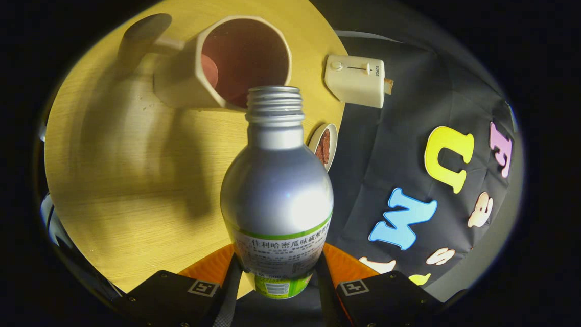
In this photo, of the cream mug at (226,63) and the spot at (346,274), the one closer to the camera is the spot at (346,274).
